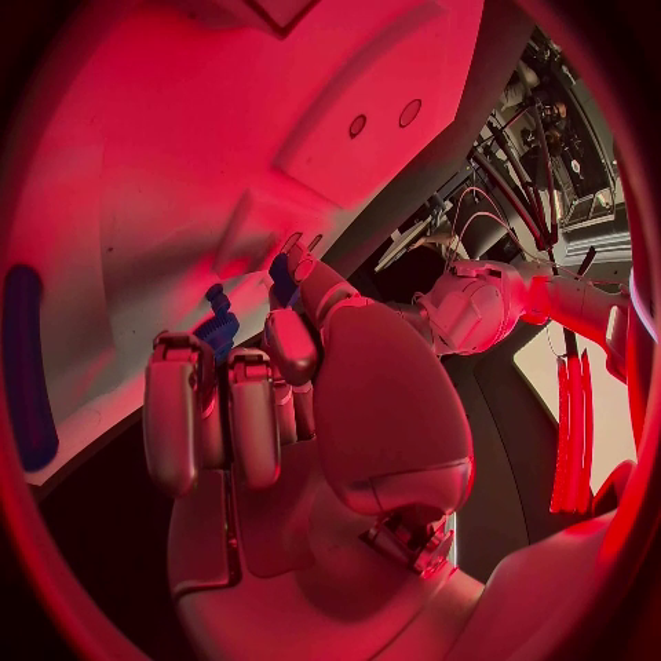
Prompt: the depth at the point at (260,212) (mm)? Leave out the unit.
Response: 89

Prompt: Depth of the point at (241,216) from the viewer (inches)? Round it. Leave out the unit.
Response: 3

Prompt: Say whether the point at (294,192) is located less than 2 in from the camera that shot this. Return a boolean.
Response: False

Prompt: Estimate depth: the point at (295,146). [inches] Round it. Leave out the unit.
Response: 3

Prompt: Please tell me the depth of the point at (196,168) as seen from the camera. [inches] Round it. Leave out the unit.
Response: 2

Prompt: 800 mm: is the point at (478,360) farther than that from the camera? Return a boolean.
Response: True

